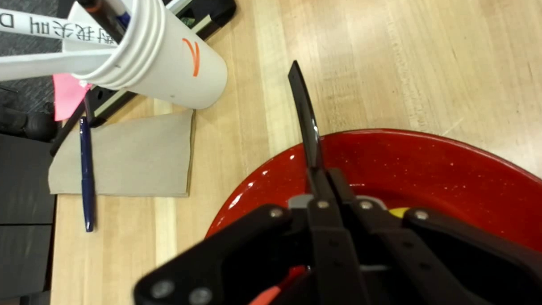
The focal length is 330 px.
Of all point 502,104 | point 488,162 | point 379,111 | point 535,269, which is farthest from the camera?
point 379,111

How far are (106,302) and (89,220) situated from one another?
0.088 meters

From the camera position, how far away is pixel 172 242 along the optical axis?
0.978 ft

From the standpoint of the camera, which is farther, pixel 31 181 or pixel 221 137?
pixel 31 181

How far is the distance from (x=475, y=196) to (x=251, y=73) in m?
0.193

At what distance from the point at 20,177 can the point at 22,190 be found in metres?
0.078

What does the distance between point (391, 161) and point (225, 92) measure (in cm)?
16.4

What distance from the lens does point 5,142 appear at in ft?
6.641

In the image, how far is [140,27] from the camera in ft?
0.676

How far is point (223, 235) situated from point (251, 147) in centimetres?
17.3

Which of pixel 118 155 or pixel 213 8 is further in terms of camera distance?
pixel 118 155

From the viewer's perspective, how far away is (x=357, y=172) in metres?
0.213

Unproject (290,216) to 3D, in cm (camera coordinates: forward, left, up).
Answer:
(12.3, -0.7, -2.4)

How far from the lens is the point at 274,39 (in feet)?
0.926

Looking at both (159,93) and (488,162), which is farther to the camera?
(159,93)

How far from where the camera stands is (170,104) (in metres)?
0.336

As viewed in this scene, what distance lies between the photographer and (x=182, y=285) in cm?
8.4

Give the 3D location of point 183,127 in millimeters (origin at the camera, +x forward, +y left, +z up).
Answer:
(316, 84, 24)

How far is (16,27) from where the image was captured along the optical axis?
0.689ft

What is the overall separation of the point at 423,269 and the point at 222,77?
0.804 ft

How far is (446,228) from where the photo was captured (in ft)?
0.367

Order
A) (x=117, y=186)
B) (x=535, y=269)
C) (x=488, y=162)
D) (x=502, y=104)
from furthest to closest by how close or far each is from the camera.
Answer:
(x=117, y=186) > (x=502, y=104) > (x=488, y=162) > (x=535, y=269)

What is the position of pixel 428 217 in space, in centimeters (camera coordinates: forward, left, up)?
(11.8, -5.7, -2.3)
